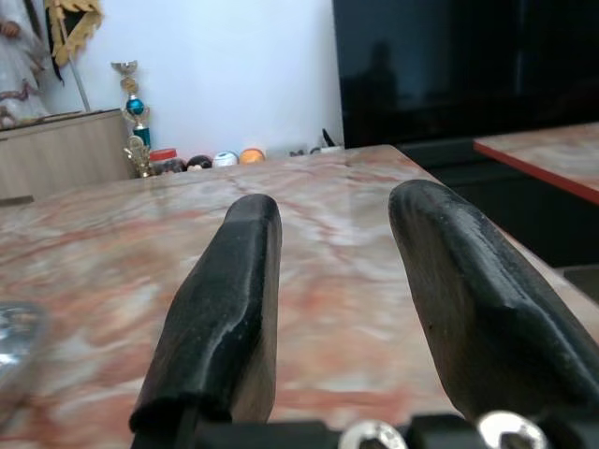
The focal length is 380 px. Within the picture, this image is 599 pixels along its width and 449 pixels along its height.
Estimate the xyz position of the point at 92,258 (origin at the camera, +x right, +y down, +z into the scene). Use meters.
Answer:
(-0.259, 0.044, 0.470)

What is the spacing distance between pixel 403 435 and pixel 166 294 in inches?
12.64

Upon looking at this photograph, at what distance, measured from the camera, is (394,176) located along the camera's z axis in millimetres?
603

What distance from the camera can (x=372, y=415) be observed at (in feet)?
0.651

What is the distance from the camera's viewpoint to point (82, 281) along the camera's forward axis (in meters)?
0.411

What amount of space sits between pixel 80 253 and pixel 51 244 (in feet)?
0.303

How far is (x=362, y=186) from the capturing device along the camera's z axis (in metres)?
0.579

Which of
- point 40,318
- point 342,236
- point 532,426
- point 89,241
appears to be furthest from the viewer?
point 89,241

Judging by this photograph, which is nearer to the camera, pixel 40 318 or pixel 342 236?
pixel 40 318

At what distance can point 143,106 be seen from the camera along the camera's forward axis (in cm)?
143.1

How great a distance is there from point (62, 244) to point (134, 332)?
32.1 cm

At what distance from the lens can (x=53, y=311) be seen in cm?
35.6

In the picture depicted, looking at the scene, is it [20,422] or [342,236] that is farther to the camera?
[342,236]

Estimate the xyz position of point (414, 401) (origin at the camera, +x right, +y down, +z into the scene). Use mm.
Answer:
(62, 96, 203)

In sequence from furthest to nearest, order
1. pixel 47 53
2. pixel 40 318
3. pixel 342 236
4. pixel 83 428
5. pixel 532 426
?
1. pixel 47 53
2. pixel 342 236
3. pixel 40 318
4. pixel 83 428
5. pixel 532 426

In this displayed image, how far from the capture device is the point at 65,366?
0.275 meters

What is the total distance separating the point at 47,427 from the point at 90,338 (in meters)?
0.087

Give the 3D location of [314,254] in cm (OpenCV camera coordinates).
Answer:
(1.5, 3.3, 38.7)

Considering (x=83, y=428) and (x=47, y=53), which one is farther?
(x=47, y=53)

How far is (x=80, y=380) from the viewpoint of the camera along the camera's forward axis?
10.18 inches

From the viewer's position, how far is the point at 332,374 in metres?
0.231

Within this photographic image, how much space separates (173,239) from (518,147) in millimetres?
714
